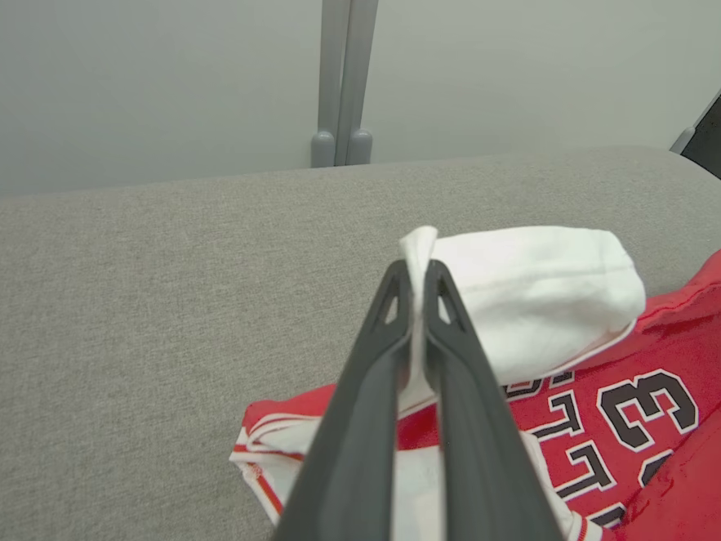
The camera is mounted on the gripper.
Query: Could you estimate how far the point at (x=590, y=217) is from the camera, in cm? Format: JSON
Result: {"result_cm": 38.6}
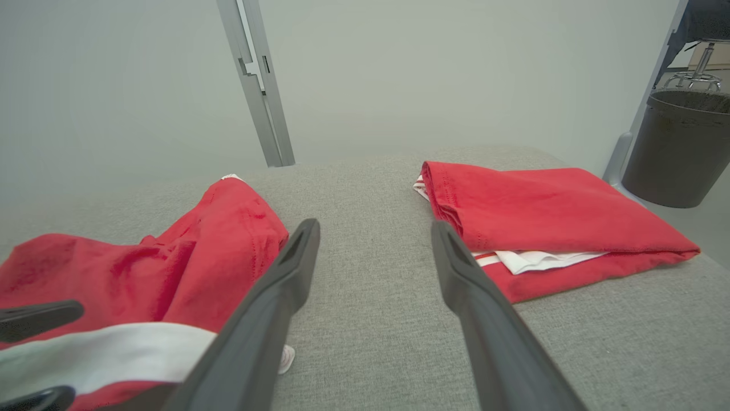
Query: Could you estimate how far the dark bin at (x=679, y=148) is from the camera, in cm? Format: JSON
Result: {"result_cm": 77.7}
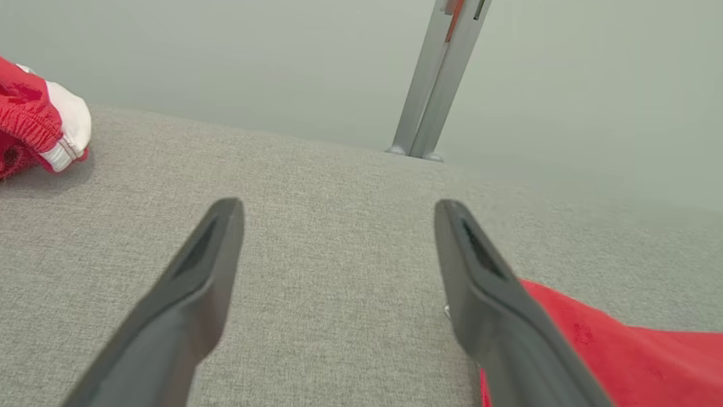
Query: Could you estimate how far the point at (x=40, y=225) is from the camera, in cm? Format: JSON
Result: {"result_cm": 27.5}
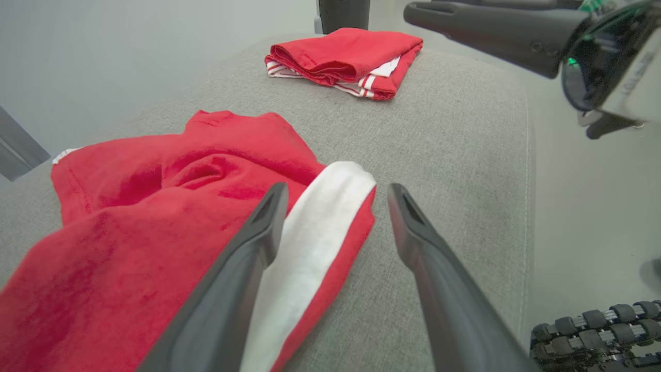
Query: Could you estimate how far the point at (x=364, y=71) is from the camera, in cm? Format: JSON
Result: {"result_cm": 30.2}
